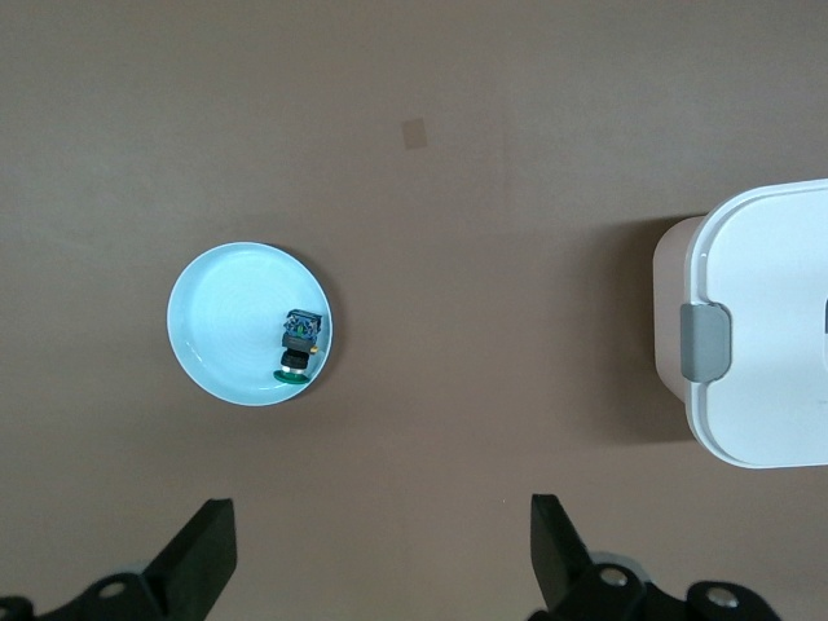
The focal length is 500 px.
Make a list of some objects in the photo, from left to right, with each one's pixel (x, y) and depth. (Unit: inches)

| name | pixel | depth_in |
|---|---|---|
| light blue plate | [228, 309] | 22.4 |
| small toy figurine | [302, 327] | 21.4 |
| white plastic container | [740, 290] | 15.5 |

